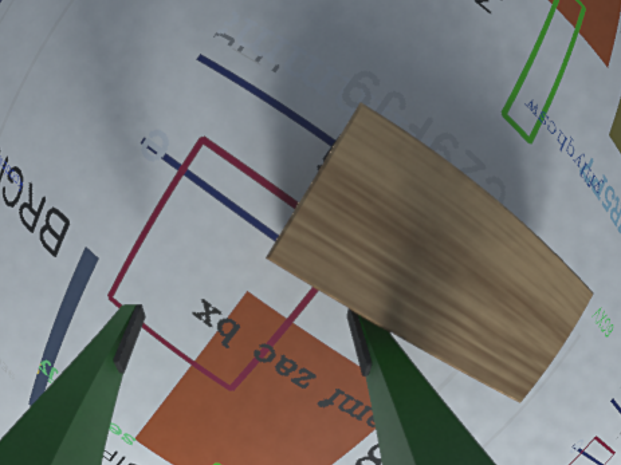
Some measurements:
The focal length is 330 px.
Of the point at x=52, y=345 and the block near x=431, y=257, the camera is farther from the point at x=52, y=345.
From the lens, the point at x=221, y=182 is about thirteen centimetres away.
The camera is separated from the point at x=302, y=44 by twelve centimetres.
Judging by eye, the point at x=10, y=8 is eleven centimetres from the camera.
